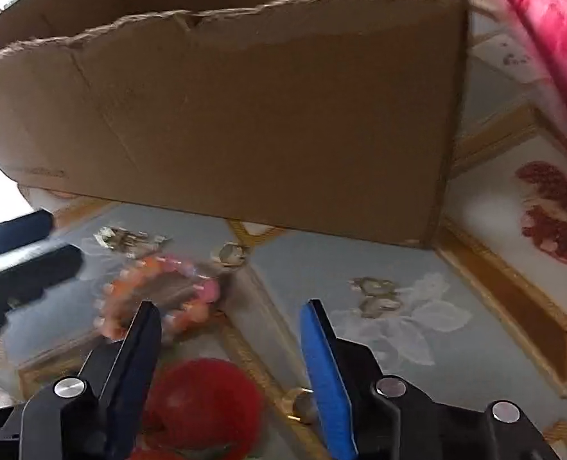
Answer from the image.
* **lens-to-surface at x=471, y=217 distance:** 0.173 metres
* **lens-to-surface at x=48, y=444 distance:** 0.053 metres
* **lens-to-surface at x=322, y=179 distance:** 0.150 metres
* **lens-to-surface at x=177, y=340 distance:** 0.161 metres
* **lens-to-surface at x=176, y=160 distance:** 0.167 metres
